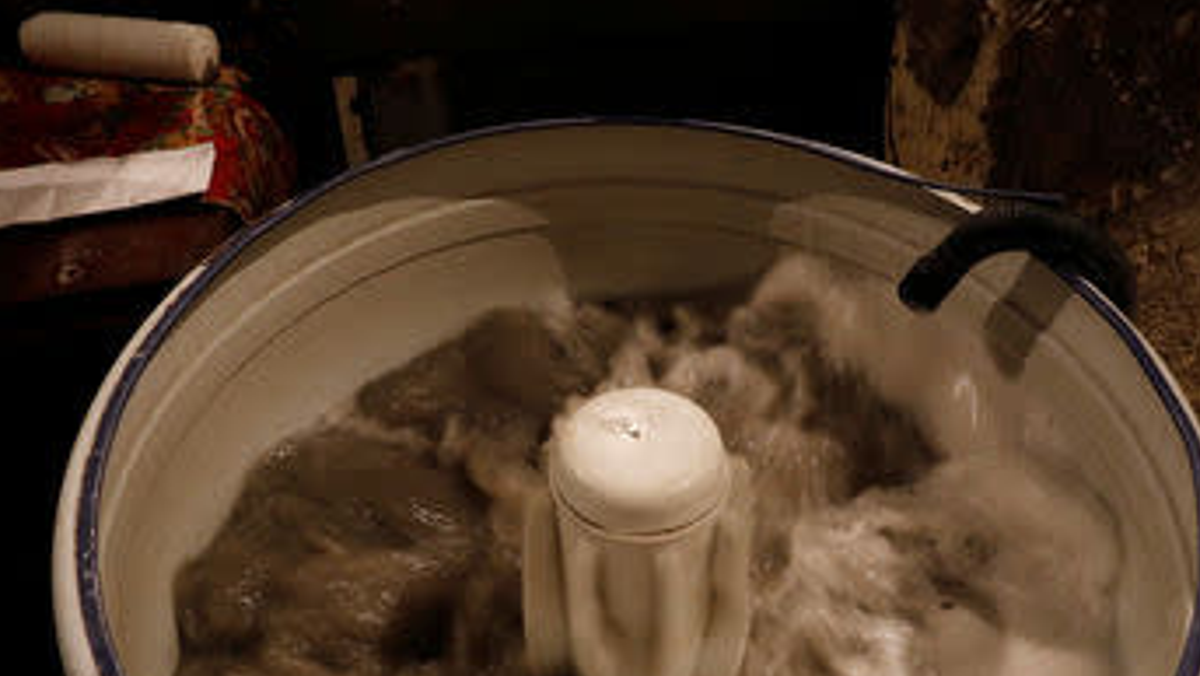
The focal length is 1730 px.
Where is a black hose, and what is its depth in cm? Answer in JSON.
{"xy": [1019, 236], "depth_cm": 93.8}
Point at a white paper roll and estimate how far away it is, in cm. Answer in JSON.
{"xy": [120, 47], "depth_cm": 133.6}
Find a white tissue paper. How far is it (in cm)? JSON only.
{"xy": [47, 190], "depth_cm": 123.7}
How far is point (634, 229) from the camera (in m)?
1.133
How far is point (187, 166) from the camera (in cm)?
125.5
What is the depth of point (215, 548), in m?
1.053
